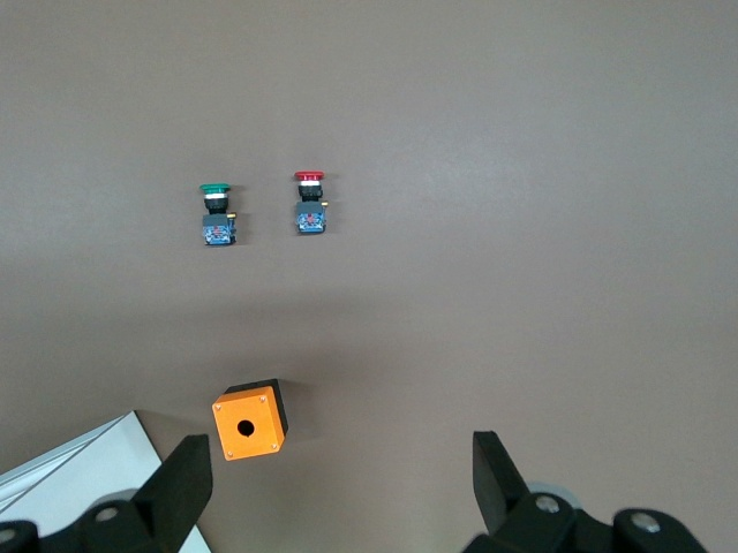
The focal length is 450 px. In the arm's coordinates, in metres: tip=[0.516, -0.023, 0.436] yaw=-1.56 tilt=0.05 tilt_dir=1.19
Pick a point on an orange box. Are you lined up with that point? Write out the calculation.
Orange box: pixel (249, 411)
Going straight down, the gripper lands at: (375, 290)
Gap right in the image ≈ -0.160 m
Gap up in the image ≈ -0.147 m
Image right, in the arm's axes = (cos(yaw), sin(yaw)) = (cos(-1.56), sin(-1.56)) = (0.011, -1.000)
Image up, in the arm's axes = (-sin(yaw), cos(yaw)) = (1.000, 0.011)
Move = gap right * image right + gap up * image up = -0.160 * (0.011, -1.000) + (-0.147) * (1.000, 0.011) = (-0.149, 0.158) m
New position = tip + move = (0.516, -0.023) + (-0.149, 0.158) = (0.367, 0.135) m
Distance to move = sqrt((-0.149)^2 + 0.158^2) = 0.217 m
Lined up (within 0.02 m)? 0.217 >= 0.02, so no
